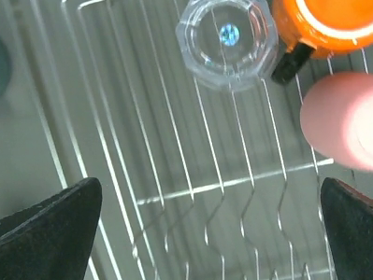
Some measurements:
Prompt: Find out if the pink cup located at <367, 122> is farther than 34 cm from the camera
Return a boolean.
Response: False

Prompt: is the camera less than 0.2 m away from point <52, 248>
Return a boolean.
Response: True

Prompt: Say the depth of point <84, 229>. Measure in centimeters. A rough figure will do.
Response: 13 cm.

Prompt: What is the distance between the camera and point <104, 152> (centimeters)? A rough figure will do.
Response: 39 cm.

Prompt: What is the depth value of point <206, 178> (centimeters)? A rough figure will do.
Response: 37 cm.

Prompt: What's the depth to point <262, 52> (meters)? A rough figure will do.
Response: 0.24 m.

